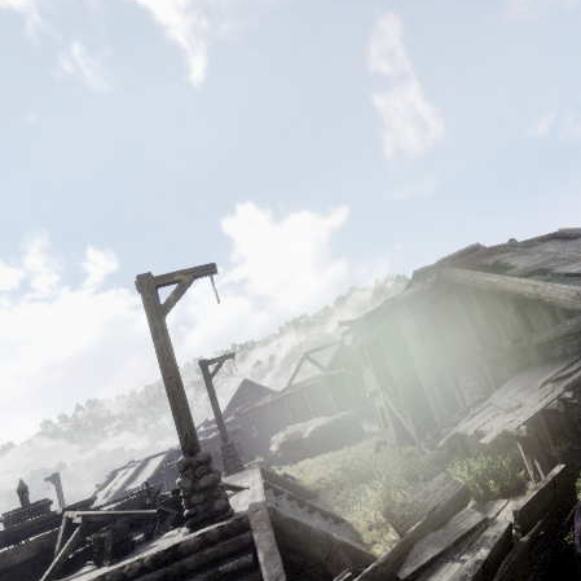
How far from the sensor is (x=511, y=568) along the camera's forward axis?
3428 mm

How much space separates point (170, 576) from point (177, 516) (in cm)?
285

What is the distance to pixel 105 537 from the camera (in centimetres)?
720

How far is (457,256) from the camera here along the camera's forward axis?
2498 centimetres

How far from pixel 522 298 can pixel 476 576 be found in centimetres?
891

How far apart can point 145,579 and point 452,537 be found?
4.32 m

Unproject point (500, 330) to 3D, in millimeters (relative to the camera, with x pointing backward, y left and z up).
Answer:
(-11712, -6283, -1234)

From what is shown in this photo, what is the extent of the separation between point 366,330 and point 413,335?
4596 millimetres

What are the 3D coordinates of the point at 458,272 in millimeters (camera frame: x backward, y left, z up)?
(-13028, -5518, 541)

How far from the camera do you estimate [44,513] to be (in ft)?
36.9

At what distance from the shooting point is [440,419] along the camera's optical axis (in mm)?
11974

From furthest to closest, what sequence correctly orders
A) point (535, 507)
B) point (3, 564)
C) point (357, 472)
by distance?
point (357, 472)
point (3, 564)
point (535, 507)

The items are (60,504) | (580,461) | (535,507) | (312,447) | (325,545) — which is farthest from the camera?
(60,504)

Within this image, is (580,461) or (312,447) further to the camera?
(312,447)

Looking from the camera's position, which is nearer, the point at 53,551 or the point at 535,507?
the point at 535,507

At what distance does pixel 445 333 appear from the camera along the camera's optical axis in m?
14.8

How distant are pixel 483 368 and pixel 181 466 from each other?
10.1 m

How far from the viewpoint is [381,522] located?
859cm

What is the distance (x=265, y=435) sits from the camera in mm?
39168

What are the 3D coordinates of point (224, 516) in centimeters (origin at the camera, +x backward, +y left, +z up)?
(-686, 107, -382)

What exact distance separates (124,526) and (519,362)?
1043 cm

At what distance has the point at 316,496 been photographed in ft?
45.3

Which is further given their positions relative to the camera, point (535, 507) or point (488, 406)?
point (488, 406)
